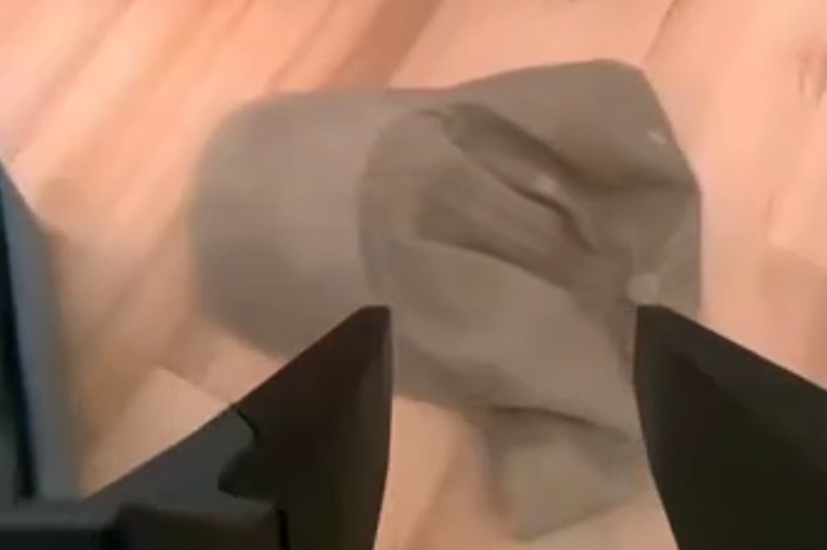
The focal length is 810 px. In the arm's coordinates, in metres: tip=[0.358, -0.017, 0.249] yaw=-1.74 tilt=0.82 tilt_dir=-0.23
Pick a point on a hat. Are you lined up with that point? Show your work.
Hat: at (475, 238)
Where the gripper would land if lowered vertically: (431, 532)
Gap right in the picture ≈ 0.016 m
Gap up in the picture ≈ 0.109 m
Picture right, in the arm's axes = (cos(yaw), sin(yaw)) = (cos(-1.74), sin(-1.74)) = (-0.168, -0.986)
Picture up, in the arm's axes = (-sin(yaw), cos(yaw)) = (0.986, -0.168)
Move = gap right × picture right + gap up × picture up = 0.016 × (-0.168, -0.986) + 0.109 × (0.986, -0.168) = (0.105, -0.034) m
Target = tip + move = (0.358, -0.017) + (0.105, -0.034) = (0.463, -0.051) m
Distance to move = √(0.105² + (-0.034)²) = 0.110 m
Lined up (within 0.02 m)? 0.110 ≥ 0.02, so no
